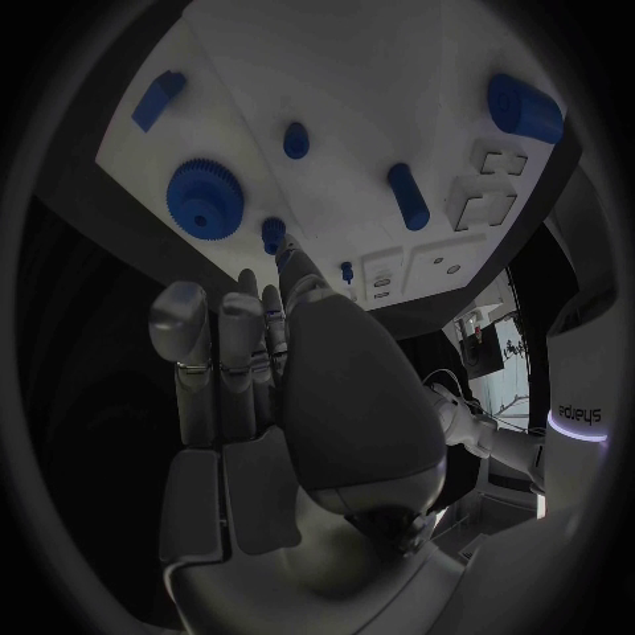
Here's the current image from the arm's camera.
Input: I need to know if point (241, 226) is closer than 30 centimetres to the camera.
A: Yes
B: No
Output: A: Yes
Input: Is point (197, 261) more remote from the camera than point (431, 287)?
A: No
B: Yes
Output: A: No
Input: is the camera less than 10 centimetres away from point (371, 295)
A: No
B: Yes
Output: A: No
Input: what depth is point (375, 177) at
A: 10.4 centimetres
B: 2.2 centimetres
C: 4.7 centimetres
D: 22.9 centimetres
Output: A: 10.4 centimetres
